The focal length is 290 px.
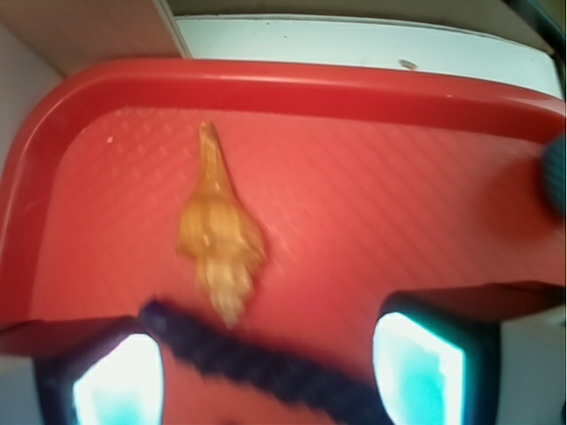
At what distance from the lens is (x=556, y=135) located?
11.5 centimetres

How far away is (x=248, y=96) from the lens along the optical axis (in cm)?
12.7

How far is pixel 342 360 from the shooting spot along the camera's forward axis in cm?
11.3

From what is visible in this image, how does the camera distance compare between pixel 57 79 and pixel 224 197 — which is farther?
pixel 57 79

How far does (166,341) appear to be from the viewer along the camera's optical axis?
0.368 feet

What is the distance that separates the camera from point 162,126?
0.135 m

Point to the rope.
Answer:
(257,363)

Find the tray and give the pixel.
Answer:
(372, 88)

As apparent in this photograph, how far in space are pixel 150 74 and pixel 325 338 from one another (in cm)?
13.4

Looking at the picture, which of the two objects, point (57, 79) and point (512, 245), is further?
point (57, 79)

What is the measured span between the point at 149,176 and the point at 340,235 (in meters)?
0.088

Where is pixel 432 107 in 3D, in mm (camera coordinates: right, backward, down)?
(68, -118, -46)

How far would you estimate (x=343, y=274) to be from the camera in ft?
0.386

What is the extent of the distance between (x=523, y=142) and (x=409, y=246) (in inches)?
2.88

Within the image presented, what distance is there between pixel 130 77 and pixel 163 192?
5.5cm

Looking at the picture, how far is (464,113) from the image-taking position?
118mm

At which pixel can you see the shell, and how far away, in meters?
[219,232], 0.109 meters

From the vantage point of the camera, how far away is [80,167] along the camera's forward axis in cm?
13.4

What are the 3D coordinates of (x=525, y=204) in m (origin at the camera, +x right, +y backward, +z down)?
(0.111, -0.118, -0.006)
